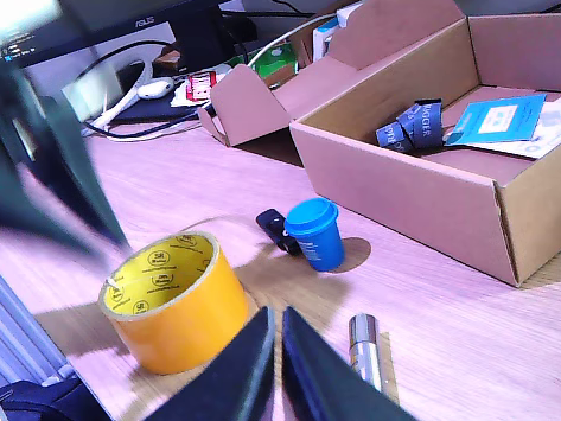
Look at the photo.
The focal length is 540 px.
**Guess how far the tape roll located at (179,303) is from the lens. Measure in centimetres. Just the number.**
32

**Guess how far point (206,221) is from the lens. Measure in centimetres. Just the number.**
50

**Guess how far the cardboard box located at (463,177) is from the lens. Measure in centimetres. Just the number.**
27

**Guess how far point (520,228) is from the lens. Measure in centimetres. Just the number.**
28

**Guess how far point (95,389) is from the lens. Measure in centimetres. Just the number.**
36

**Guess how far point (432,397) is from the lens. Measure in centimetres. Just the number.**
26

